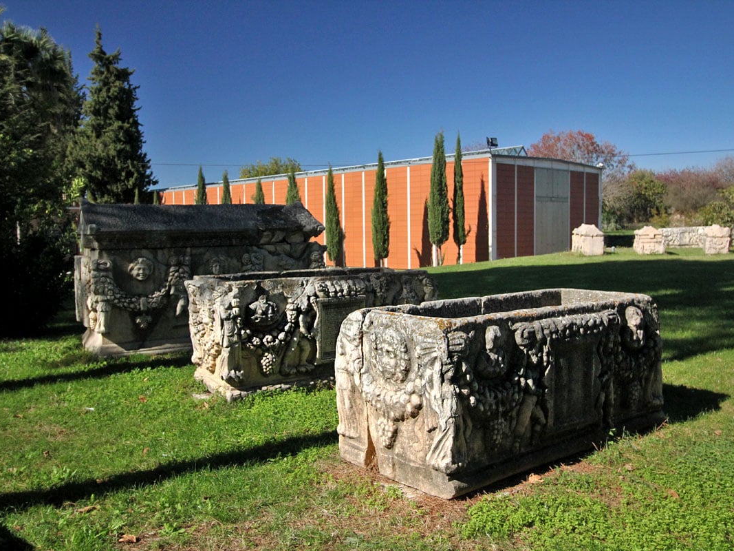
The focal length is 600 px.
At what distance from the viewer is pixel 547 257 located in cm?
2087

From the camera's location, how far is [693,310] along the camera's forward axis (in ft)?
31.2

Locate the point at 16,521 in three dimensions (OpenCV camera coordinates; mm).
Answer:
(-1989, 1397, 3353)

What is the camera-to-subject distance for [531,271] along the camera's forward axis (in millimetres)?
16580

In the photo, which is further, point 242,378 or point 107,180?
point 107,180

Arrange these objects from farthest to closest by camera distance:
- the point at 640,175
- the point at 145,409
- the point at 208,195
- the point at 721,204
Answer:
the point at 640,175
the point at 208,195
the point at 721,204
the point at 145,409

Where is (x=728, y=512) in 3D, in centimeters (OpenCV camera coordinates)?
(200, 131, 335)

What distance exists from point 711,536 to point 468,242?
22171mm

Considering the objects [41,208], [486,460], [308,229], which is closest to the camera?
[486,460]

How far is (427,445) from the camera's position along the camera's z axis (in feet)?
11.5

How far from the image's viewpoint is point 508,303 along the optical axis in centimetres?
506

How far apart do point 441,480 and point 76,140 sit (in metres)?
28.7

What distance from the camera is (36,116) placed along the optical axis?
44.6 ft

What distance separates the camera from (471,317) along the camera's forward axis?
3.61 m

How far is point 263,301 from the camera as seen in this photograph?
5.73 m

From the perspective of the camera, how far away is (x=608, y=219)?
4601cm

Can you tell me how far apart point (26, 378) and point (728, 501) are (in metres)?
6.81

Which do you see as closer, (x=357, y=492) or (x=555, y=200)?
(x=357, y=492)

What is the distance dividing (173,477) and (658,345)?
3.70 m

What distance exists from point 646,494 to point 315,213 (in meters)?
27.8

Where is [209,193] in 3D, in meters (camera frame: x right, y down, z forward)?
(-10.00, -5.22, 37.71)

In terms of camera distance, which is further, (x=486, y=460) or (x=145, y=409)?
(x=145, y=409)

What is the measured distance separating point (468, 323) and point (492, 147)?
87.0ft
